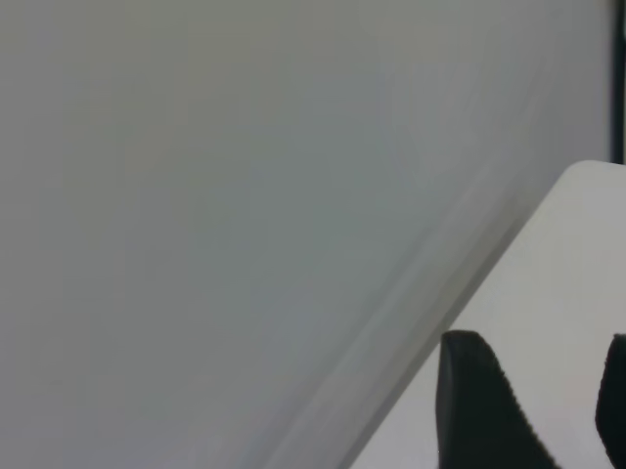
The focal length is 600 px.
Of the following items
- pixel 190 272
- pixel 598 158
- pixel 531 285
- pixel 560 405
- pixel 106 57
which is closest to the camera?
pixel 106 57

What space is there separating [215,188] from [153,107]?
86 millimetres

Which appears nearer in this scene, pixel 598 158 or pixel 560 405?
pixel 560 405

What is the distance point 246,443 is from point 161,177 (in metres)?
0.301

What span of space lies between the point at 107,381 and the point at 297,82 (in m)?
0.291

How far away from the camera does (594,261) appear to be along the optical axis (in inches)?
28.48

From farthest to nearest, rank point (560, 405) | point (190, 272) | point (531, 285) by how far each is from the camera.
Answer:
point (531, 285) > point (560, 405) > point (190, 272)

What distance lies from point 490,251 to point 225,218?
499 millimetres

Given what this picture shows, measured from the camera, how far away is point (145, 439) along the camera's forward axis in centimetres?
51.1

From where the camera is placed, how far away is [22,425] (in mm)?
427

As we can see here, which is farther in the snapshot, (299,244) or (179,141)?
(299,244)

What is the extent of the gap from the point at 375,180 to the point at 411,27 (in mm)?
157

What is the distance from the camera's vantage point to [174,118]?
1.460 ft

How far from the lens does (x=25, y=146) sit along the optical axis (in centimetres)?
37.8

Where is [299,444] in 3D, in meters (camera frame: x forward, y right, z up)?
(0.670, -0.022, -0.226)

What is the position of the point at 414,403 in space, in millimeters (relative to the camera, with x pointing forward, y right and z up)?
(670, 105, -180)

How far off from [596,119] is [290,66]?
2.372ft

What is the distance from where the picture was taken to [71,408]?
45.2cm

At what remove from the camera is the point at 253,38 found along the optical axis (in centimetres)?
47.6

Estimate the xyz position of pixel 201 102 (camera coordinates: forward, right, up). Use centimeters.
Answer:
(45.7, -9.0, 10.6)

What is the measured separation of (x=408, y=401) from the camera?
67.4 centimetres

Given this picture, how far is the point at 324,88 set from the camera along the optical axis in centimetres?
54.6

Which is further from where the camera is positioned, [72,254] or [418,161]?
[418,161]
